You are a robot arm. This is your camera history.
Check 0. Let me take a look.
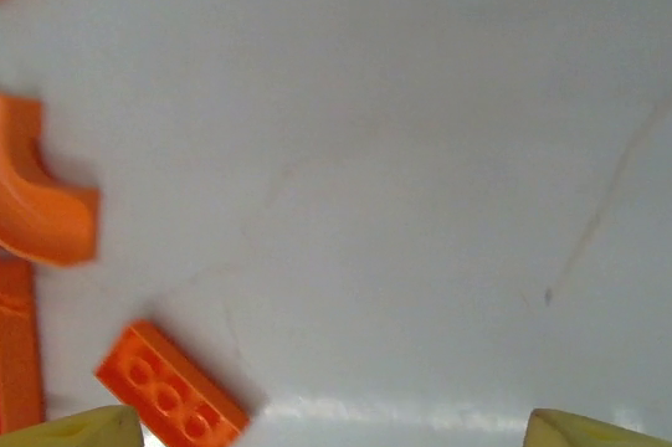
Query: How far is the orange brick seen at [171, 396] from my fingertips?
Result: approx. 12.5 cm
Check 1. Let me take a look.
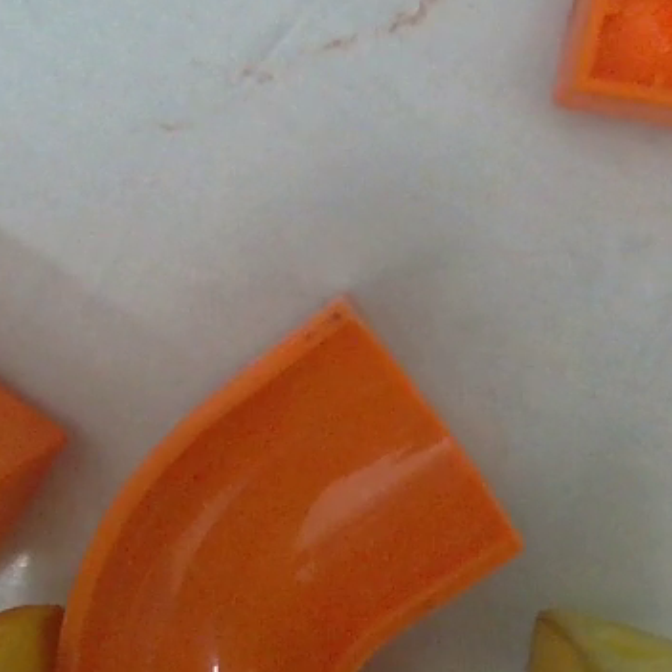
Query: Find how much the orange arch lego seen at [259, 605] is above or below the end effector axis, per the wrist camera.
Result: 1.4 cm up
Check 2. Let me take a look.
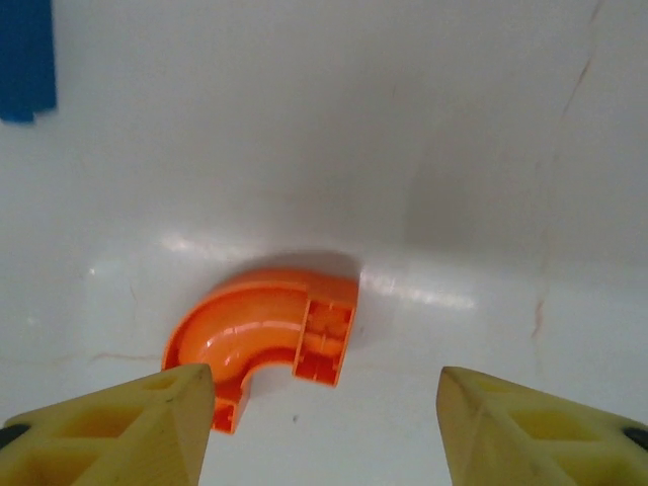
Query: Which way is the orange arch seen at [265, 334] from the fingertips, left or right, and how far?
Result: 2.1 cm to the left
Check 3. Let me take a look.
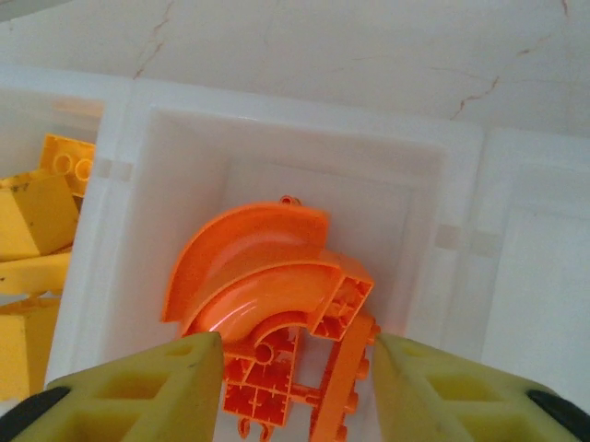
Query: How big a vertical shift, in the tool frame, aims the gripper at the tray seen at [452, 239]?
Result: 2.0 cm up
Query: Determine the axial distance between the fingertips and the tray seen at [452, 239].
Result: approx. 2.4 cm
